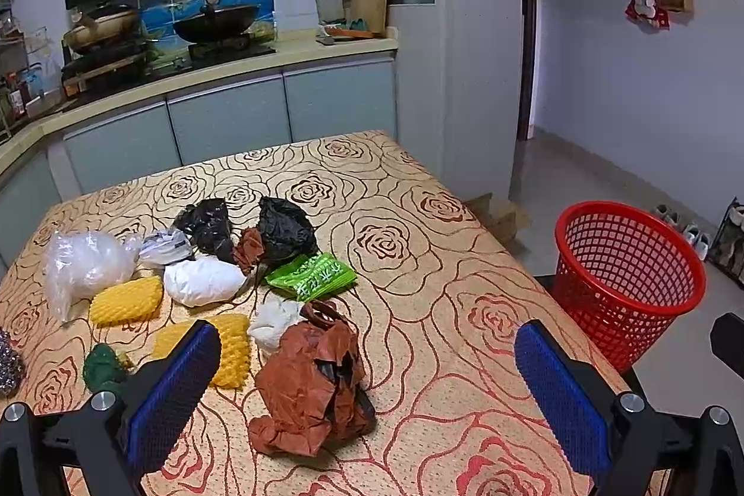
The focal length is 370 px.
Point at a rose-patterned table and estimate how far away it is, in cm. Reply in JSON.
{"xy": [425, 471], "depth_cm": 17.8}
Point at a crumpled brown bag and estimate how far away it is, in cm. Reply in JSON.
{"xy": [309, 388], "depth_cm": 17.4}
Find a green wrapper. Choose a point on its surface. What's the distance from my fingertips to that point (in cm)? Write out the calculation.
Where the fingertips would meet: at (364, 319), depth ~ 13.1 cm
Green wrapper: at (309, 276), depth ~ 29.3 cm
Ahead = object depth - fingertip depth = 29.3 - 13.1 = 16.2 cm
Right of the fingertips ~ -4.5 cm
Down from the fingertips ~ 0.8 cm
Straight-line distance = sqrt(ahead**2 + right**2 + down**2) = sqrt(16.2**2 + (-4.5)**2 + 0.8**2) = 16.8 cm
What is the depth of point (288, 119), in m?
1.10
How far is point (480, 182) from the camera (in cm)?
120.7
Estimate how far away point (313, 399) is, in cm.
17.1
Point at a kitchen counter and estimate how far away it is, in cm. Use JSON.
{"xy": [223, 70], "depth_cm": 94.1}
